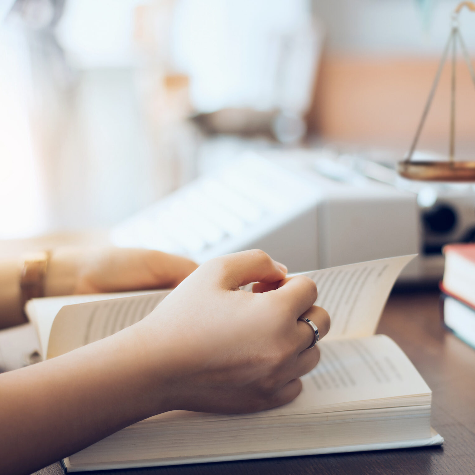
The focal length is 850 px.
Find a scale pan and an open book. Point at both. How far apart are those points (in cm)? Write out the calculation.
Scale pan: pixel (454, 169), depth ≈ 77.8 cm
Open book: pixel (303, 425), depth ≈ 53.9 cm
Difference in the image plane ≈ 23.8 cm
Depth difference = 77.8 - 53.9 = 23.9 cm
Total distance = sqrt(difference in the image plane^2 + depth difference^2) = sqrt(23.8^2 + 23.9^2) = 33.7 cm
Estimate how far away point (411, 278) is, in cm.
93.7
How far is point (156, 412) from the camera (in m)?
0.520
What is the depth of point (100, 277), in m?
0.738
